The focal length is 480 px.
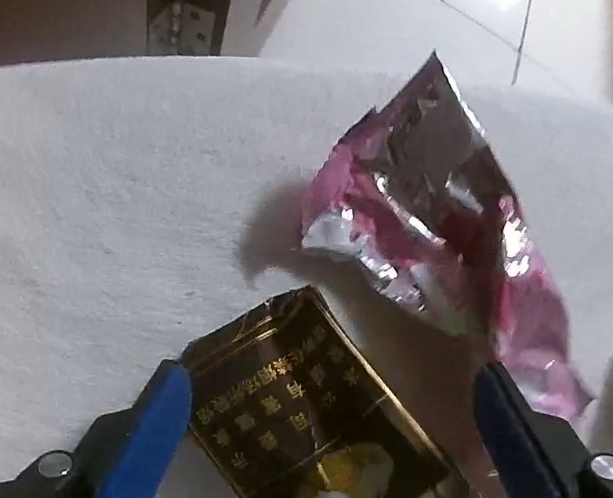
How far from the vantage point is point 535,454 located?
0.07m

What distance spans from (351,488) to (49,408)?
0.262ft

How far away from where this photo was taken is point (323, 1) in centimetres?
78.2

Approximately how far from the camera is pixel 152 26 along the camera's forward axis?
342 mm

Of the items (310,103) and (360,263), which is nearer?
(360,263)

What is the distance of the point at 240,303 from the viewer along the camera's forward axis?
13.2 cm

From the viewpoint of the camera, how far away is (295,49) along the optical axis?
733 mm

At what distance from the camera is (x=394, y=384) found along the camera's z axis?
13.7 cm

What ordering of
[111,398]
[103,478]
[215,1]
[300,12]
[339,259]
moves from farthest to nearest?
1. [300,12]
2. [215,1]
3. [339,259]
4. [111,398]
5. [103,478]

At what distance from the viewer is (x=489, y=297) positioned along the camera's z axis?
12.5 centimetres

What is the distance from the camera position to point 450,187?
13.0 centimetres

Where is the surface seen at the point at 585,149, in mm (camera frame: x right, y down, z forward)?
(126, -45, 191)

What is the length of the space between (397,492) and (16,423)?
0.10 m

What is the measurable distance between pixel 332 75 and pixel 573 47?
1.11m

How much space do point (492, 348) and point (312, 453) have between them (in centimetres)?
5.7

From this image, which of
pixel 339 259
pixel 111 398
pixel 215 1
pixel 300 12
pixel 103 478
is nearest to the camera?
pixel 103 478

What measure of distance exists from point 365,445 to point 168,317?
61mm

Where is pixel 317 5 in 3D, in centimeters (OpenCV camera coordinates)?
(1.5, -42.8, 77.5)

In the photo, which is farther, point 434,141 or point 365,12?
point 365,12

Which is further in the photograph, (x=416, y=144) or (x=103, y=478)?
(x=416, y=144)

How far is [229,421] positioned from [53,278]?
0.201 ft

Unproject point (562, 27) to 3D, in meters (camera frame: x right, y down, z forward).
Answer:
(0.624, -0.547, 0.981)

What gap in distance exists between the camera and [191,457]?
118 millimetres
